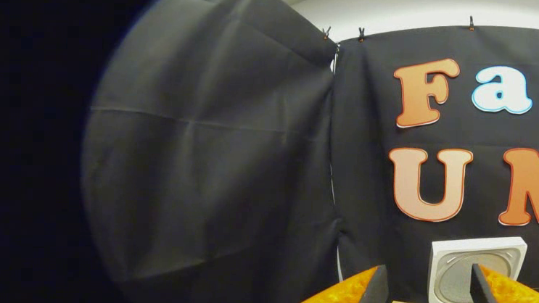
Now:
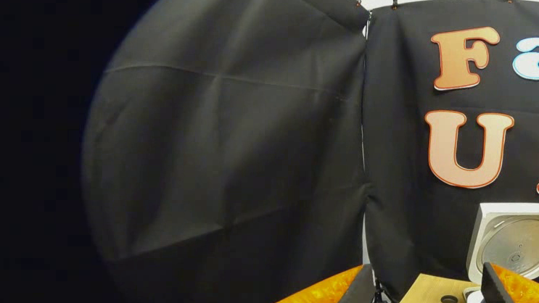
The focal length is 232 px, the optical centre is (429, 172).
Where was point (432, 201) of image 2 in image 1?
[400, 233]
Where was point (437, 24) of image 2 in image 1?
[400, 57]
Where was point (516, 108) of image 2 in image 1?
[476, 141]
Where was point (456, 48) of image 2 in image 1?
[417, 83]
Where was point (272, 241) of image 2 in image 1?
[251, 273]
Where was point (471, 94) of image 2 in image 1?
[432, 130]
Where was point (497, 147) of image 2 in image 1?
[458, 182]
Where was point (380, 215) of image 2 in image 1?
[352, 248]
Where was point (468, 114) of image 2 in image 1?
[429, 150]
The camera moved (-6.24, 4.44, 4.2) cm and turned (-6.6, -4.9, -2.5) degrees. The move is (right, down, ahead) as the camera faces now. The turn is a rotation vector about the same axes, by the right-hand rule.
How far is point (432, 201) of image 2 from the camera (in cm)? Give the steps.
Same point in image 1: (400, 233)
Lens distortion: too large to triangulate
Depth by eye ≈ 89.8 cm
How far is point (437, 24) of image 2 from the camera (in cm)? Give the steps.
Same point in image 1: (400, 57)
Lens distortion: too large to triangulate
Depth by eye ≈ 81.3 cm
